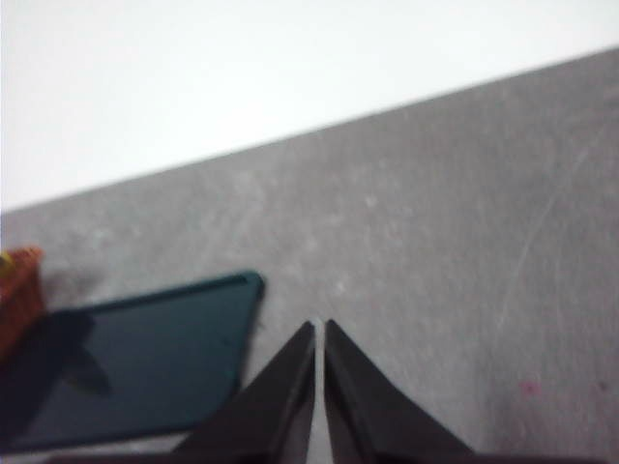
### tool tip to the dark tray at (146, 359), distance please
Distance is 11.8 in.

